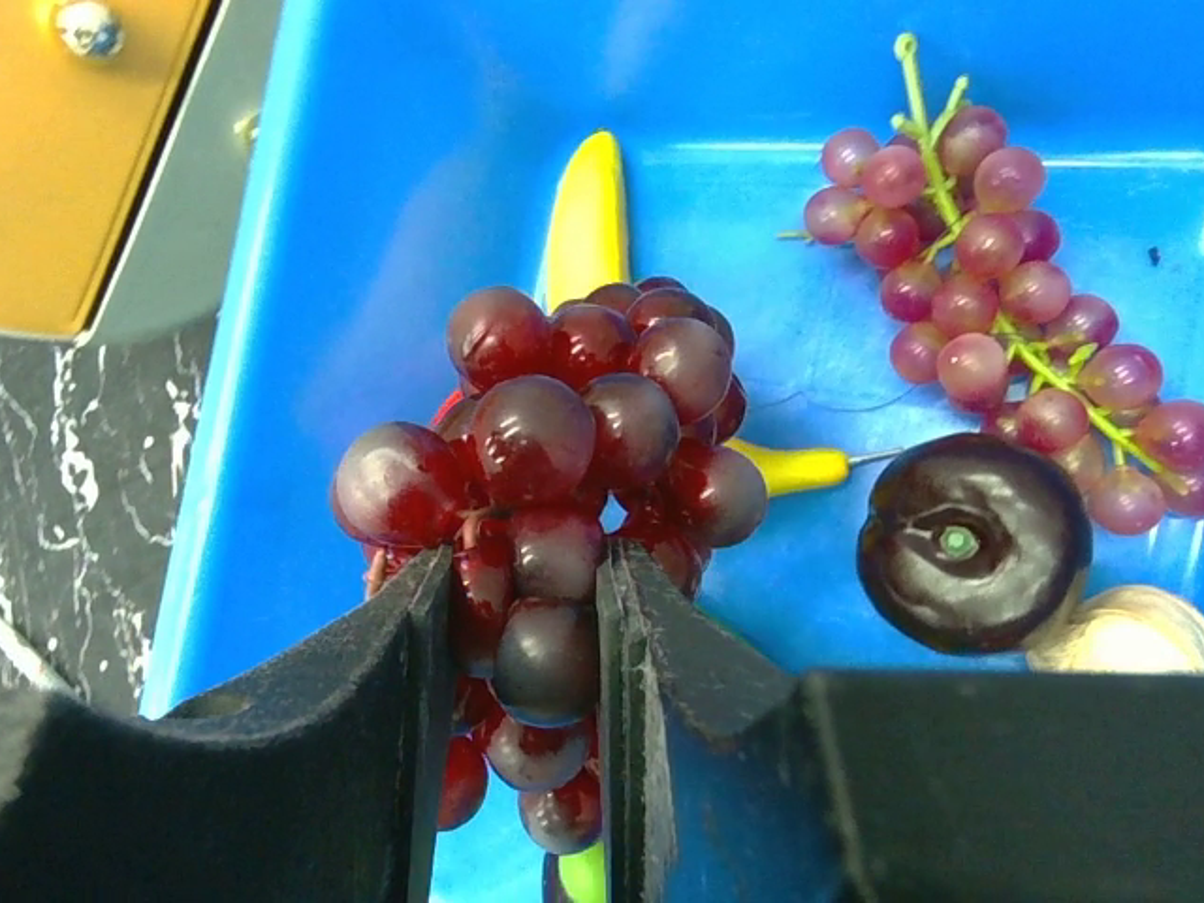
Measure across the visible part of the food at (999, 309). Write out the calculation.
Physical size ≈ 13.2 cm
Endpoints: (885, 146), (1150, 527)
Size in pixels = √((1150 − 885)² + (527 − 146)²) = 464 px
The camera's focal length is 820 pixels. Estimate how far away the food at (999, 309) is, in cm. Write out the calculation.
Distance = focal length × physical size / size in pixels = 820 × 13.2 / 464 = 23.3 cm
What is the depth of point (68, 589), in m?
0.467
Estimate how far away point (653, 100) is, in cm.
29.8
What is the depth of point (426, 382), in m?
0.302
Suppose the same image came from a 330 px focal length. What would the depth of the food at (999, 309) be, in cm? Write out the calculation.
Distance = focal length × physical size / size in pixels = 330 × 13.2 / 464 = 9.4 cm
